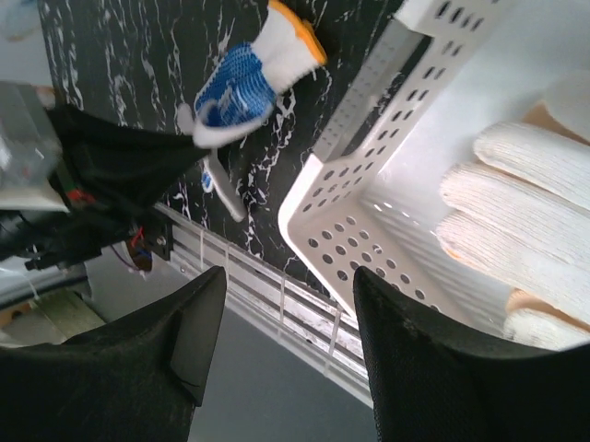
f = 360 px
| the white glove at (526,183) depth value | 19.7 cm |
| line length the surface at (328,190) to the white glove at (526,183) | 11.4 cm |
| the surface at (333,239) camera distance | 25.9 cm |
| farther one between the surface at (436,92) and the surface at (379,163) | The surface at (379,163) |
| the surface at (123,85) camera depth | 48.1 cm |
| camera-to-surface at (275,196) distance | 36.1 cm |
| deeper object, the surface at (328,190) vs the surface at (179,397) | The surface at (328,190) |
